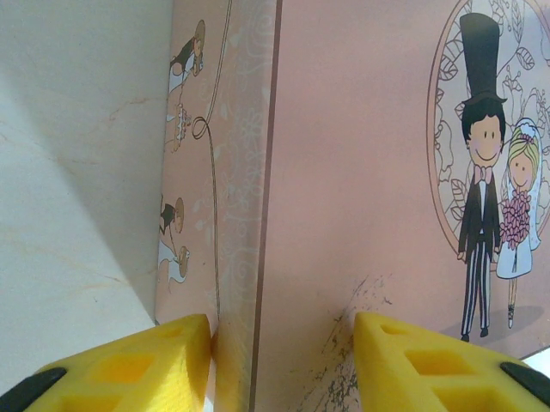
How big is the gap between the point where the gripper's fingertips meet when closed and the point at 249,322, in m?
0.021

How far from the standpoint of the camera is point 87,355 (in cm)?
6.9

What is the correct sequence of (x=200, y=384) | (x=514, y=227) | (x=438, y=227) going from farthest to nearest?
1. (x=514, y=227)
2. (x=438, y=227)
3. (x=200, y=384)

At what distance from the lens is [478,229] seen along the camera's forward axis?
12.0 cm

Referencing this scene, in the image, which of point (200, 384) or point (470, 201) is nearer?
point (200, 384)

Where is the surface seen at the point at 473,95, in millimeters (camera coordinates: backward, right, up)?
(-113, 67, 37)

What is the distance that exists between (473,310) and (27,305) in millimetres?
162

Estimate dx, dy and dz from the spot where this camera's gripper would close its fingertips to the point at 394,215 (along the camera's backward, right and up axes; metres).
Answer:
(-0.003, 0.033, 0.032)

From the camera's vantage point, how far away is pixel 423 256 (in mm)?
105

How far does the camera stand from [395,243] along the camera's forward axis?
98 millimetres

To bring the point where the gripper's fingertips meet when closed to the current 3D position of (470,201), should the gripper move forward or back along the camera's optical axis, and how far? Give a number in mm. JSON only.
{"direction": "forward", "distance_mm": 23}

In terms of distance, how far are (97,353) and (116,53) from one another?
0.116 meters

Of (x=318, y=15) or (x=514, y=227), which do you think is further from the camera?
(x=514, y=227)

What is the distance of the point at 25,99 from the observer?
0.391 ft

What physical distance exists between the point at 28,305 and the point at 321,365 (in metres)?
0.108

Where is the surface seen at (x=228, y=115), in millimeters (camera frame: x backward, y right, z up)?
(-88, -12, 23)

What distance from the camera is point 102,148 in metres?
0.133

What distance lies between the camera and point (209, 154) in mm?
98

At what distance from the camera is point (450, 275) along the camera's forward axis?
0.113m

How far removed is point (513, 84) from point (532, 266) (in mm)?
77

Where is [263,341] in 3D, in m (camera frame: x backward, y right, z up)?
(-0.077, -0.003, -0.031)

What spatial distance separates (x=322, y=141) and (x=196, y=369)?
62 millimetres

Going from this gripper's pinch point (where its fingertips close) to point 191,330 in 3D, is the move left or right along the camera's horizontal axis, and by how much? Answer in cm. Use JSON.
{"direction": "left", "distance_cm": 2.2}

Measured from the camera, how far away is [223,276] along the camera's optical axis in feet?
0.282

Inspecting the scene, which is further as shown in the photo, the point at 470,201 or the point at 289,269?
the point at 470,201

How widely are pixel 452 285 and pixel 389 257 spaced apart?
1.34 inches

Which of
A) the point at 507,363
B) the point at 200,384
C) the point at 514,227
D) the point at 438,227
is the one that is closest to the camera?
the point at 507,363
